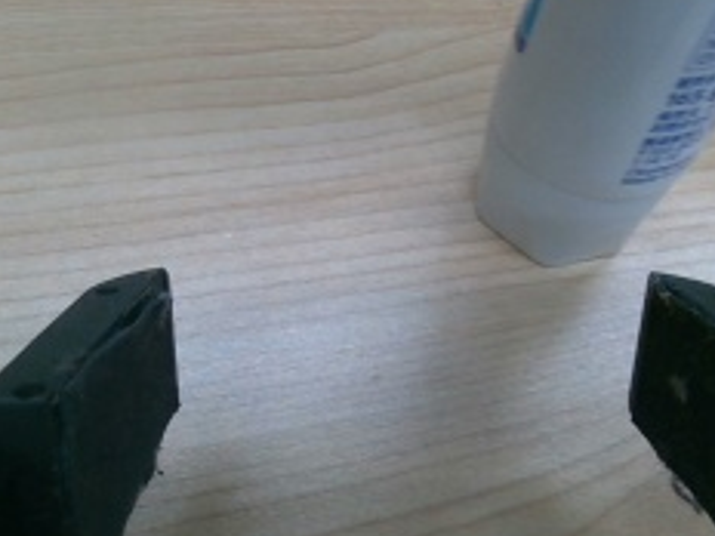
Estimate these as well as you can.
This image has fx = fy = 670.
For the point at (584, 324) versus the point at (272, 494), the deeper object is the point at (584, 324).
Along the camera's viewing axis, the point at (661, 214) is 15.2cm out.
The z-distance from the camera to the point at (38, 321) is 12.8cm.
